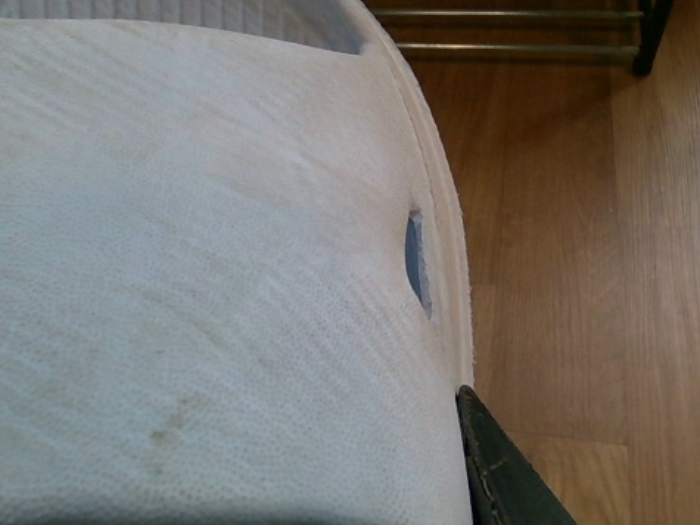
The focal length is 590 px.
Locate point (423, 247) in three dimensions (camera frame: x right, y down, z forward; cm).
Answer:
(1.1, -0.2, 8.9)

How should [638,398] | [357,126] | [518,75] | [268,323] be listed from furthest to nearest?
[518,75] → [638,398] → [357,126] → [268,323]

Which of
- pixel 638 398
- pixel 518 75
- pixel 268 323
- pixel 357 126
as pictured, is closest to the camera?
pixel 268 323

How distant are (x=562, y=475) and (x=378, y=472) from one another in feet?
1.46

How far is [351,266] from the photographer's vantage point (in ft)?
0.22

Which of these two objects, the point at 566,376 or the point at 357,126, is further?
the point at 566,376

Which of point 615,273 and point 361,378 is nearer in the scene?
point 361,378

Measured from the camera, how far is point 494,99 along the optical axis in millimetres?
669

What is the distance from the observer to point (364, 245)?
7.0 centimetres

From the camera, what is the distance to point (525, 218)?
57.8 cm

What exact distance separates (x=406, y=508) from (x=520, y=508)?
0.01 meters

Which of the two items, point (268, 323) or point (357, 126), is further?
point (357, 126)

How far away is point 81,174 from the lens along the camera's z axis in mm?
67

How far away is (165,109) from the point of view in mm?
73

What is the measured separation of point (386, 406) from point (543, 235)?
1.759 ft

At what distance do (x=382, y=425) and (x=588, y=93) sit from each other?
68.0 cm

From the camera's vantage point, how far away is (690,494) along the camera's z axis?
1.405 ft

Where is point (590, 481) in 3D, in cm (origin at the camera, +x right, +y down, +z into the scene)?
(18.9, 17.3, 44.5)

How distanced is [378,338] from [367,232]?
1.3 cm

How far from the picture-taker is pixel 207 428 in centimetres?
5.5

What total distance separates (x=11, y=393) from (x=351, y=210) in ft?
0.13

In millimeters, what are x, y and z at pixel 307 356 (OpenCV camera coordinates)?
(-4, 10, 61)

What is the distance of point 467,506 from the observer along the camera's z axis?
6.8 centimetres
